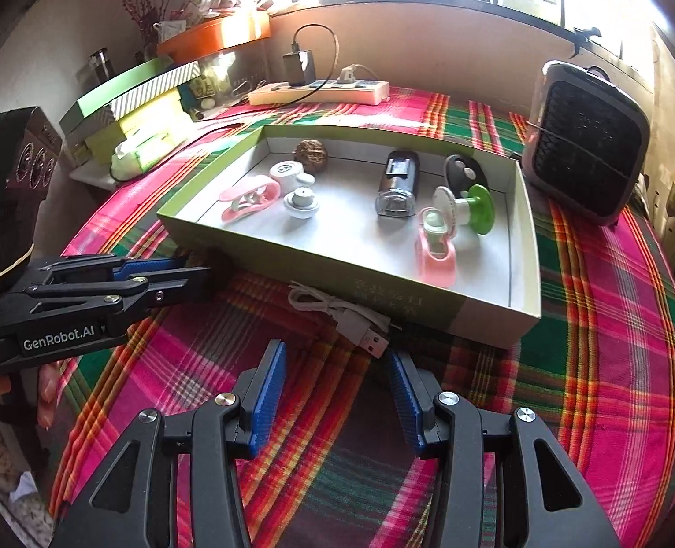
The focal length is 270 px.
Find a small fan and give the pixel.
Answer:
(587, 146)

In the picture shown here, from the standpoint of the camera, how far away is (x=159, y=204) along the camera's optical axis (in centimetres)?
24.3

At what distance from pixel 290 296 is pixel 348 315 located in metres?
0.04

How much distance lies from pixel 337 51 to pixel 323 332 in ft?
2.02

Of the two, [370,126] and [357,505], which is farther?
[370,126]

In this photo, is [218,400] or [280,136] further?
[280,136]

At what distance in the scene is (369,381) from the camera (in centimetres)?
12.0

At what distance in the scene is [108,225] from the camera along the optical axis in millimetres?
241

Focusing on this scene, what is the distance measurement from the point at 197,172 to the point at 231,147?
0.301ft

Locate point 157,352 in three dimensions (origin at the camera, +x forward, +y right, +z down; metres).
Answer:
(0.137, -0.112, 0.049)

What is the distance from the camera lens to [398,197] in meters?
0.17

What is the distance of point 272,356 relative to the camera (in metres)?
0.10

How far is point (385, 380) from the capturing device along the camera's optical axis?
0.12 metres

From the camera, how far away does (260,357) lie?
0.13 metres

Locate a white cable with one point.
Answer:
[336, 314]

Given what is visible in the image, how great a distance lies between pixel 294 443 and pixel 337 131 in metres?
0.23

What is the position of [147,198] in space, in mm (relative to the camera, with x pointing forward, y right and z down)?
(257, -227, -91)

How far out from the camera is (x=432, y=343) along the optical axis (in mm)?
127

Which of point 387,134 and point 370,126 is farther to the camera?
point 370,126
